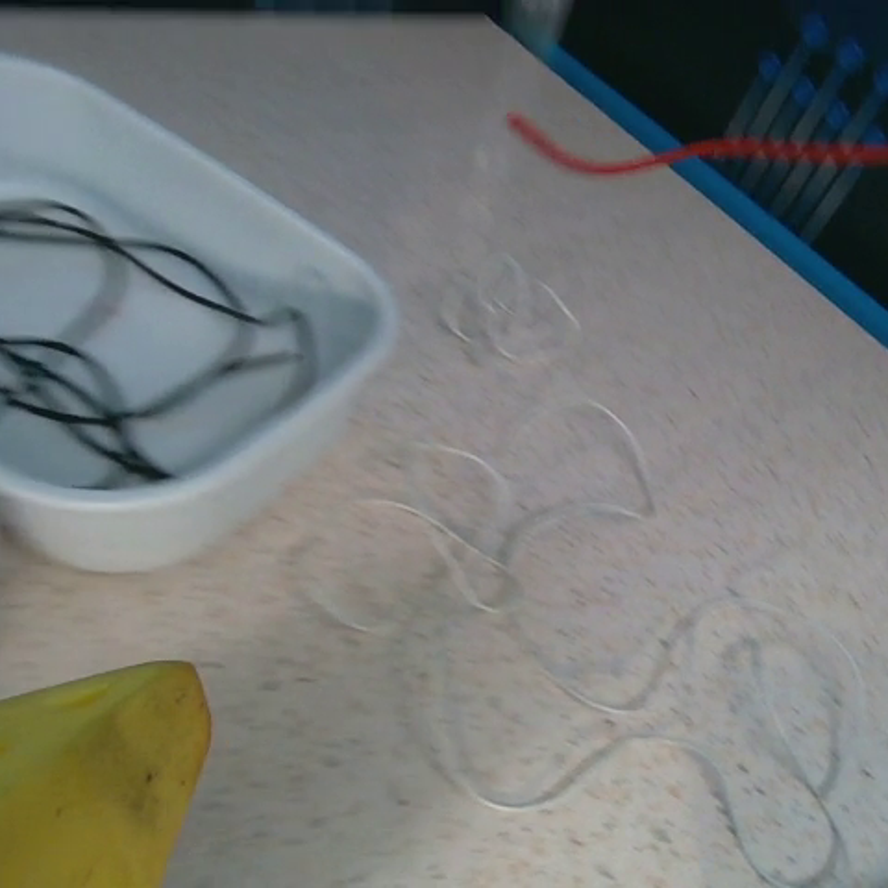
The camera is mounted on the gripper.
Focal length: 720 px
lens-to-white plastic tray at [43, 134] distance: 33.9cm
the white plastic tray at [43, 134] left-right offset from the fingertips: left 24.8cm
